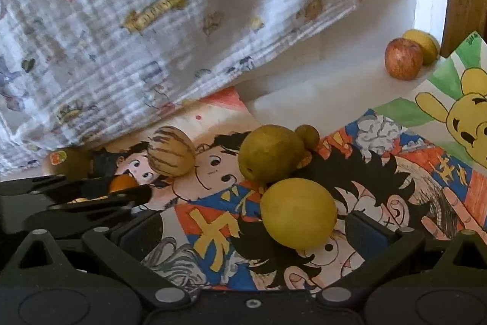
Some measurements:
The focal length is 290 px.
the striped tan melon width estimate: 0.048m
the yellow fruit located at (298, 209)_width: 0.059m
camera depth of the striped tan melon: 0.276m
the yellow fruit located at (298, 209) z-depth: 0.206m
